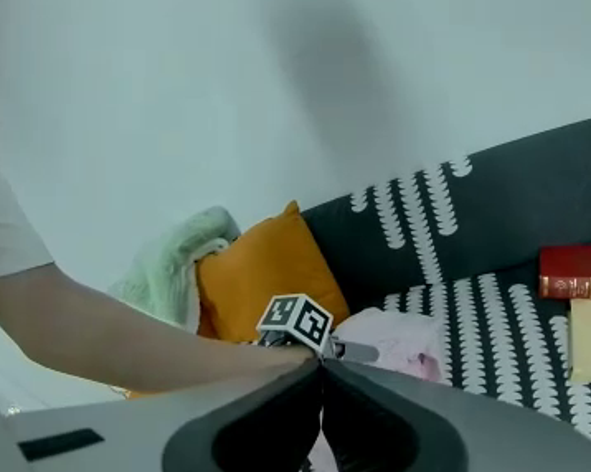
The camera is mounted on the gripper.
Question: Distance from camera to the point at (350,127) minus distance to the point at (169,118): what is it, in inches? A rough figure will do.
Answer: -6 inches

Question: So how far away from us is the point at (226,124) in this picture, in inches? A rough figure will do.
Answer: 27 inches

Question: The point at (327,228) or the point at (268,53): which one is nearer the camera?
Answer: the point at (268,53)

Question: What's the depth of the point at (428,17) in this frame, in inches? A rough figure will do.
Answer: 14 inches

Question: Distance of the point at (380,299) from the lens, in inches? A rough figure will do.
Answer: 28 inches

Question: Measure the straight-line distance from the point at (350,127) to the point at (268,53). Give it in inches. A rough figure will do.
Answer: 11 inches

